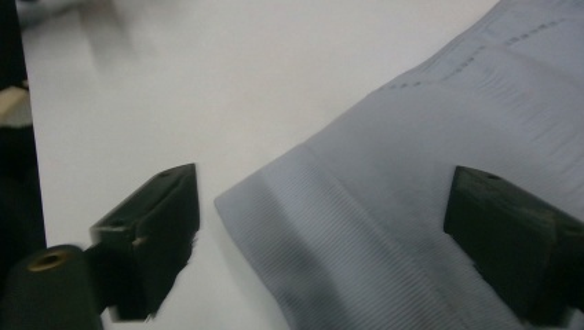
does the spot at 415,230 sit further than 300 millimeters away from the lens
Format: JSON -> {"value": false}
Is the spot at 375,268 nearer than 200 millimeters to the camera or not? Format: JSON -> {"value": true}
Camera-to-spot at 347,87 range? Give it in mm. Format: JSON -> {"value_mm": 218}
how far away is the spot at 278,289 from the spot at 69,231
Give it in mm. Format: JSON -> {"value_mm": 149}
